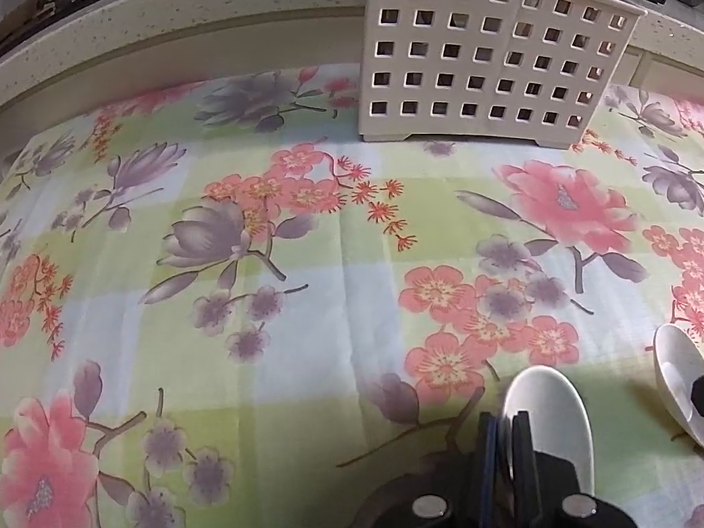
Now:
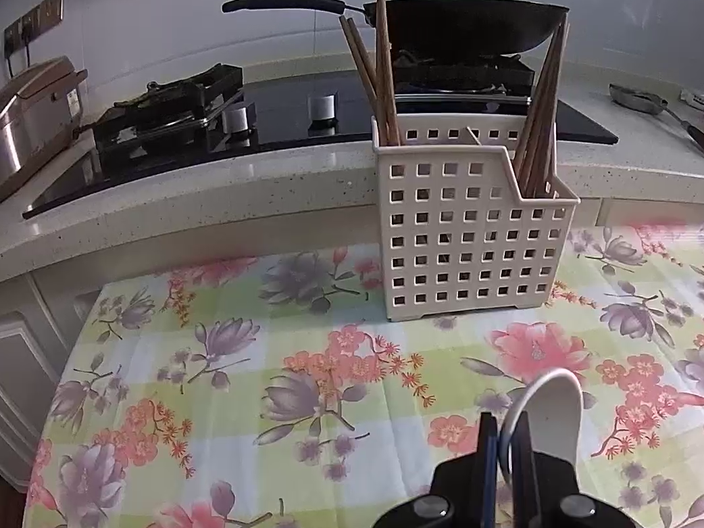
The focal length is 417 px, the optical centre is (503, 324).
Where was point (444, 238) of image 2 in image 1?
[457, 20]
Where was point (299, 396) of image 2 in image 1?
[215, 232]
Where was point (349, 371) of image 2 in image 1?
[292, 198]
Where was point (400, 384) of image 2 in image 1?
[366, 217]
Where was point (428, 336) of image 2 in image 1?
[414, 161]
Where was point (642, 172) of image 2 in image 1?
[696, 33]
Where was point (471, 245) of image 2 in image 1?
[494, 38]
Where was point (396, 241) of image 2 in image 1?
[388, 15]
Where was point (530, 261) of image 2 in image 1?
[567, 79]
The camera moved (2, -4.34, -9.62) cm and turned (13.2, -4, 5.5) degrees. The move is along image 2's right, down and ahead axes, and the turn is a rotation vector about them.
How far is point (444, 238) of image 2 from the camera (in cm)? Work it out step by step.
Same point in image 1: (457, 20)
Lens distortion: too large to triangulate
Depth by eye ≈ 29.2 cm
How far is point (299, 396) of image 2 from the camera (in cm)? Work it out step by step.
Same point in image 1: (215, 232)
Lens distortion: too large to triangulate
Depth by eye ≈ 26.4 cm
